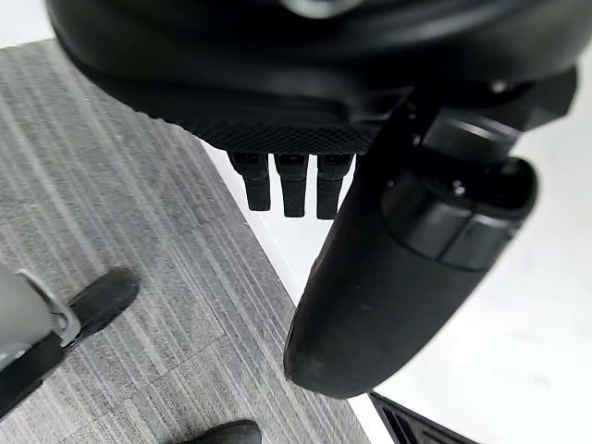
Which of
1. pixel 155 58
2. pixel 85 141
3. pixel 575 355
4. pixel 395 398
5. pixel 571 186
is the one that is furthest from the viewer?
pixel 85 141

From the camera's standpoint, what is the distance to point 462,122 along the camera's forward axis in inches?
1.67

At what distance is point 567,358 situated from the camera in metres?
0.175

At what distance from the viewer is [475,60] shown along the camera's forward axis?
0.041 meters

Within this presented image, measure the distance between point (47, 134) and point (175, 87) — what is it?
652 mm

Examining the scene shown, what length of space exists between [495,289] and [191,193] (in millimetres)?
551

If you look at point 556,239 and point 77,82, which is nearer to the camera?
point 556,239

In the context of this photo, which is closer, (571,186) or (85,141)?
(571,186)

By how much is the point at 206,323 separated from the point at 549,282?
532 millimetres

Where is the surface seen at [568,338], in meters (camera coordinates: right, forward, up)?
(0.160, 0.169, -0.064)

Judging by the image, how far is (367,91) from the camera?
0.046 metres

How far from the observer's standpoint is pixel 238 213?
609mm

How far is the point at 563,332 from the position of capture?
170 mm

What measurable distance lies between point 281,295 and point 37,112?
0.574 m

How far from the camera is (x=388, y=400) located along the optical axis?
1.483 ft

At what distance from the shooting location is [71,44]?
0.147 ft

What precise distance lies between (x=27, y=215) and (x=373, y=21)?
0.645 metres

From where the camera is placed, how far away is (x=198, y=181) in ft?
1.926

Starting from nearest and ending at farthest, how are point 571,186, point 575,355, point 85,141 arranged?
point 571,186 → point 575,355 → point 85,141

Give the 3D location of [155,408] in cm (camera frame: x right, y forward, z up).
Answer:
(-27.5, 49.0, -30.9)

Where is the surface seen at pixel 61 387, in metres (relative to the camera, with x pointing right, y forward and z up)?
(-0.412, 0.449, -0.252)

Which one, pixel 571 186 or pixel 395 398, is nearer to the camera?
pixel 571 186

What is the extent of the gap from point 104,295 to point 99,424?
0.216m
